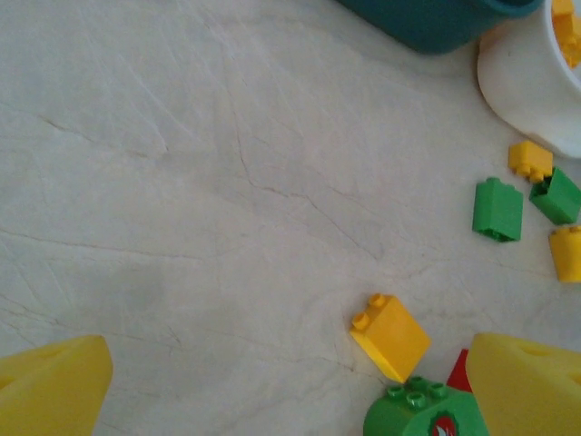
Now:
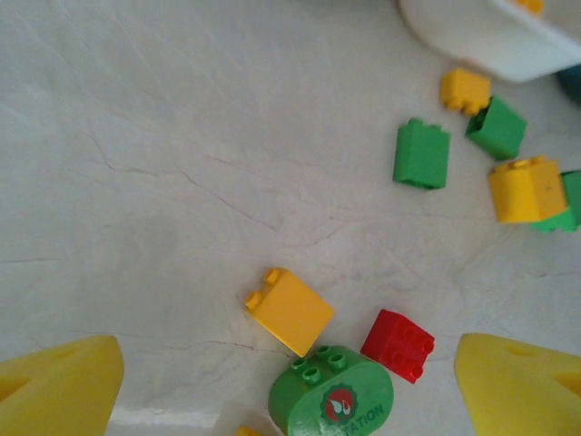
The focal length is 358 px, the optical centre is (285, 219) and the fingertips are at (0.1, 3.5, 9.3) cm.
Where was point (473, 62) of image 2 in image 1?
[538, 137]
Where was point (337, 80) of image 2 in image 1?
[429, 138]
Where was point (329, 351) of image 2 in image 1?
[423, 381]
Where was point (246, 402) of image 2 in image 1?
[345, 424]
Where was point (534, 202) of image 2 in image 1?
out of view
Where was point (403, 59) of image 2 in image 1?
[480, 128]
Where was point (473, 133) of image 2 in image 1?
[537, 197]
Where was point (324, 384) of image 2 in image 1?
[430, 409]
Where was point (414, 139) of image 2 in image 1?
[495, 194]
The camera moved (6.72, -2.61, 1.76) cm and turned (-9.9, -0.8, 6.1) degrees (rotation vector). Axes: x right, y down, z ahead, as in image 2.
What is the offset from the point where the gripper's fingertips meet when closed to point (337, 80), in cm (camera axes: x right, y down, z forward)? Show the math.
Same point in image 1: (429, 138)
Lens distortion: small
Corrected for the turn = (429, 138) rotated by (9.9, 0.8, -6.1) degrees = (430, 52)
Disparity in x = 430 - 337 = 93 px
Pixels from centre = 430 - 285 = 145 px
Depth = (focal length * move right - pixels from centre * move ahead) / disparity = (358 * 6.72 - 145 * 1.76) / 93 = (2405.76 - 255.2) / 93 = 2150.56 / 93 = 23.1 cm
Right of the camera = (x - centre x) * depth / focal length = (337 - 285) * 23.1 / 358 = 3.4 cm
Down from the camera = (y - centre y) * depth / focal length = (80 - 219) * 23.1 / 358 = -9.0 cm
From the fingertips = (right, down, depth) - fingertips = (3.4, -9.0, 23.1) - (0.1, 3.5, 9.3) = (3.3, -12.5, 13.8) cm
Between the fingers? no
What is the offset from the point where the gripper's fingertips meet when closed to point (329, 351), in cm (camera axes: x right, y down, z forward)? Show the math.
Same point in image 1: (423, 381)
Lens distortion: small
Corrected for the turn = (423, 381) rotated by (9.9, 0.8, -6.1) degrees = (433, 297)
Disparity in x = 433 - 329 = 104 px
Pixels from centre = 433 - 285 = 148 px
Depth = (focal length * move right - pixels from centre * move ahead) / disparity = (358 * 6.72 - 148 * 1.76) / 104 = (2405.76 - 260.48) / 104 = 2145.28 / 104 = 20.6 cm
Right of the camera = (x - centre x) * depth / focal length = (329 - 285) * 20.6 / 358 = 2.5 cm
Down from the camera = (y - centre y) * depth / focal length = (351 - 219) * 20.6 / 358 = 7.6 cm
From the fingertips = (right, down, depth) - fingertips = (2.5, 7.6, 20.6) - (0.1, 3.5, 9.3) = (2.4, 4.1, 11.3) cm
Between the fingers? no
